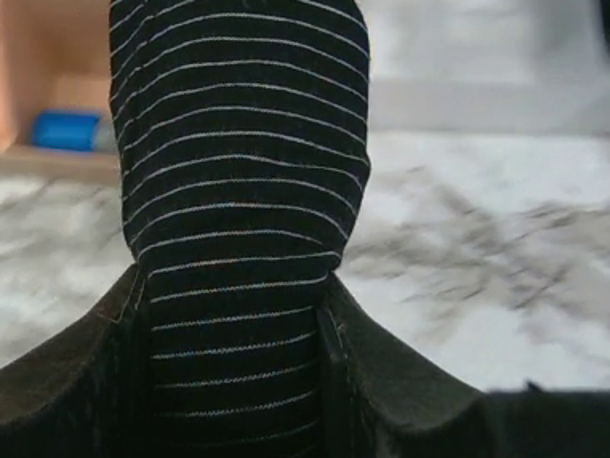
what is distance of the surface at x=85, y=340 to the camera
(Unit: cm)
Roughly 9.4 centimetres.
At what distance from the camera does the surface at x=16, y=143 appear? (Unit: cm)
Looks like 28.7 centimetres.
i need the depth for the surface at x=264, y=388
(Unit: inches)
Looks like 4.5 inches.
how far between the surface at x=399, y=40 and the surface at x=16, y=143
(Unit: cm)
~21.1 centimetres
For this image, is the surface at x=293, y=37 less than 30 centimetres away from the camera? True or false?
True
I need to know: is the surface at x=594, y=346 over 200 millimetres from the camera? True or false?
True
